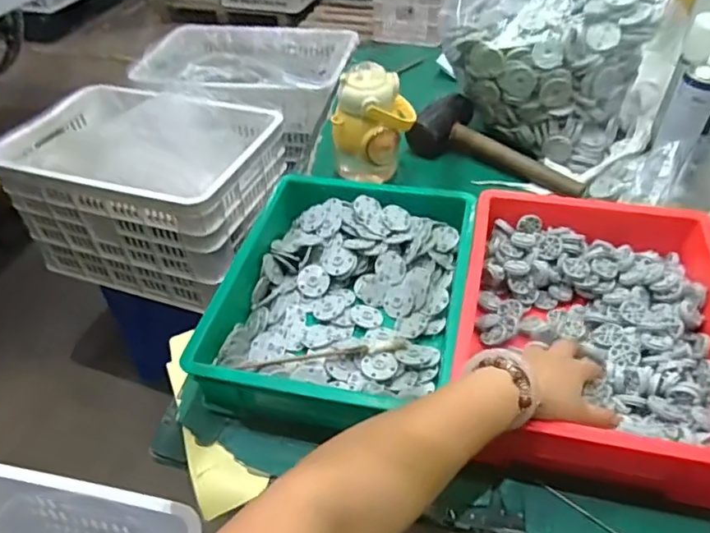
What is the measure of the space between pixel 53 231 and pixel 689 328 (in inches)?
48.18

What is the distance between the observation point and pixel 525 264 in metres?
0.68

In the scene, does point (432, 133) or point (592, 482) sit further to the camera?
point (432, 133)

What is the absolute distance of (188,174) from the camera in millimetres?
1049

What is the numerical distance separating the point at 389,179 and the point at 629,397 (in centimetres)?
48.3

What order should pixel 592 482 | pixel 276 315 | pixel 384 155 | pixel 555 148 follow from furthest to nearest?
pixel 555 148
pixel 384 155
pixel 276 315
pixel 592 482

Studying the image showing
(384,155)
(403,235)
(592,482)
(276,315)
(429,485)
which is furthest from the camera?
(384,155)

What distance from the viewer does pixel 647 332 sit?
2.008ft

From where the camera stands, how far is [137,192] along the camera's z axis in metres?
1.03

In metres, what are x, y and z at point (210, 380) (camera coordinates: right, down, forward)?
(-0.142, 0.113, 0.526)

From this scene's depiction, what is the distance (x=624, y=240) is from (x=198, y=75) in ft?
3.58

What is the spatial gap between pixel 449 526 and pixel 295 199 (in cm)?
45.5

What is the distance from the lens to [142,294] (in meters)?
1.23

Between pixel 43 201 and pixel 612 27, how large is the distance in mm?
1092

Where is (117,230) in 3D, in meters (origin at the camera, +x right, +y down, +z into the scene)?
(-0.490, -0.073, 1.118)

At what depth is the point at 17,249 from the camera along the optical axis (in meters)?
1.95

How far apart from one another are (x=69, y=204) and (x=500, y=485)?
3.280 ft

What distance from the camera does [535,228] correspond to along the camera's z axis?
714mm

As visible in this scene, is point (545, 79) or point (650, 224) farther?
point (545, 79)

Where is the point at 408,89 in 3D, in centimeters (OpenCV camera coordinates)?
(11.0, -37.5, 120.9)

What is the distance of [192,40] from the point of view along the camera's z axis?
1644 millimetres

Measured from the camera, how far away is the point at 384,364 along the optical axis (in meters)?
0.60
